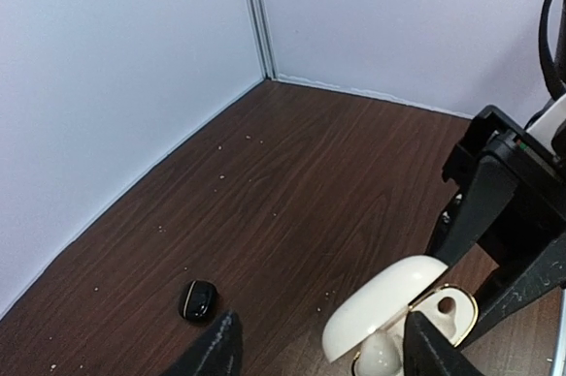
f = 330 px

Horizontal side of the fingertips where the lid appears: right
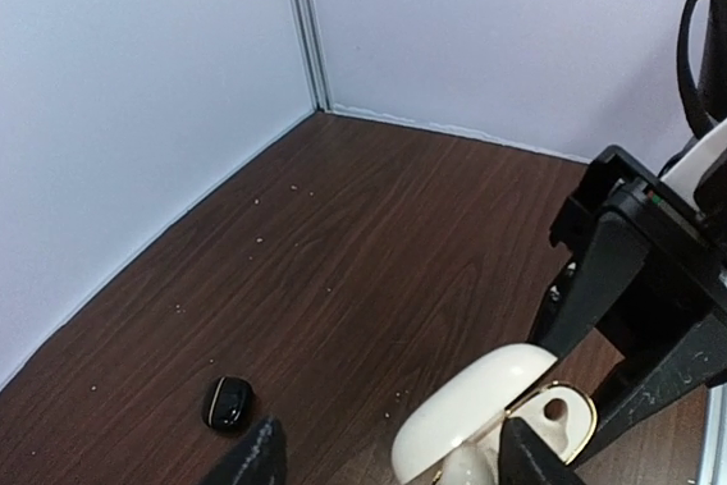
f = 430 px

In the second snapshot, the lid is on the right.
